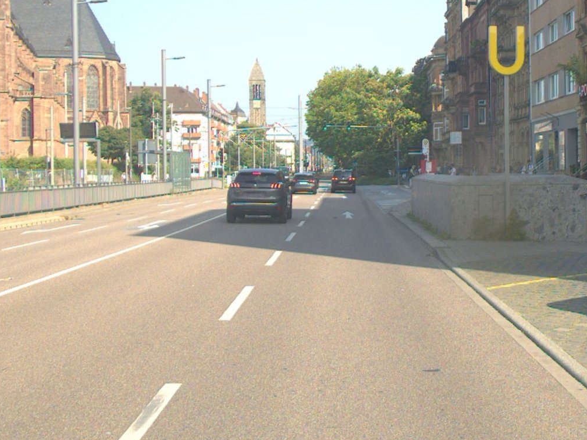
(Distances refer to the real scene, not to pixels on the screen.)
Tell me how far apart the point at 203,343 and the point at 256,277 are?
5.27m

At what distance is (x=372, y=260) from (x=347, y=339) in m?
8.06

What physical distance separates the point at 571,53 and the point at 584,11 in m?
3.55

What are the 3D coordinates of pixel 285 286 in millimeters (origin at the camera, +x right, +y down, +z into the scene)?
(-101, 852, 12773)

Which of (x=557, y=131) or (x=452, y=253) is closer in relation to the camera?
(x=452, y=253)

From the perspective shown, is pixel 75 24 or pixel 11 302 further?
pixel 75 24

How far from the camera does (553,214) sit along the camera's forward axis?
66.7 ft

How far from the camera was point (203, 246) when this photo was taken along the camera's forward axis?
19.8 meters

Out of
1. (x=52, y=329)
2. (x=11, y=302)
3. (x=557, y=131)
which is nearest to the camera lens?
(x=52, y=329)

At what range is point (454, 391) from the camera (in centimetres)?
663

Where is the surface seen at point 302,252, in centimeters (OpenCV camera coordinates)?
(18, 60, 1838)

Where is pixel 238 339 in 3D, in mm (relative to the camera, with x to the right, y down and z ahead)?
(-490, 1030, 8710)

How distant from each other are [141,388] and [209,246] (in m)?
13.1

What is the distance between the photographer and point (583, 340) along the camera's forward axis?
333 inches

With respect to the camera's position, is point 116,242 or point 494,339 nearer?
point 494,339

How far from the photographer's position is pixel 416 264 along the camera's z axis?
1615 cm

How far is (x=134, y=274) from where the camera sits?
14.3 metres

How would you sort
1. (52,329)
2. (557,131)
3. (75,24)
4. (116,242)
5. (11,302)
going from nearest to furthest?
(52,329)
(11,302)
(116,242)
(75,24)
(557,131)

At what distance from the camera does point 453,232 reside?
20333mm

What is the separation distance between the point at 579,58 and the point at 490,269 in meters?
35.7

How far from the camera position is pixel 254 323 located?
972 cm

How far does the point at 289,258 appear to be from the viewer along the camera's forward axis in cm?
1708

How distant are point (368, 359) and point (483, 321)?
246 cm
